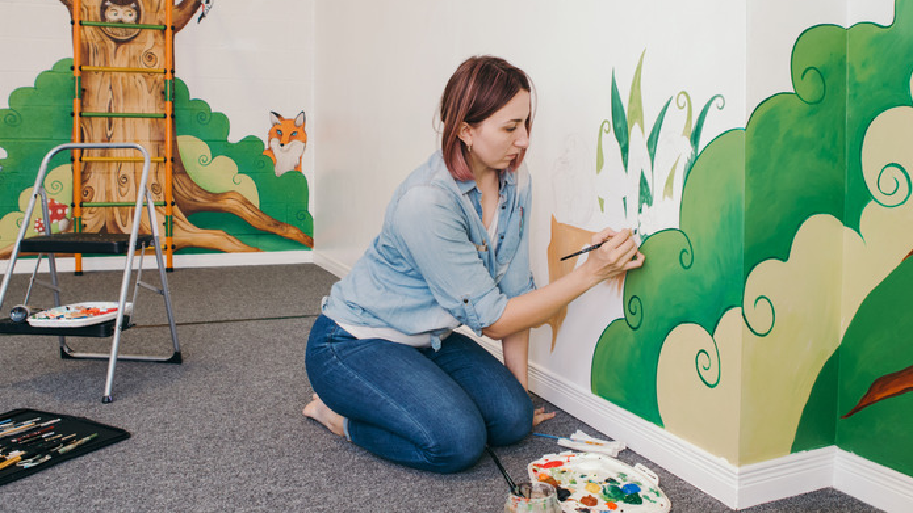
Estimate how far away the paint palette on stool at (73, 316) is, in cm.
231.1
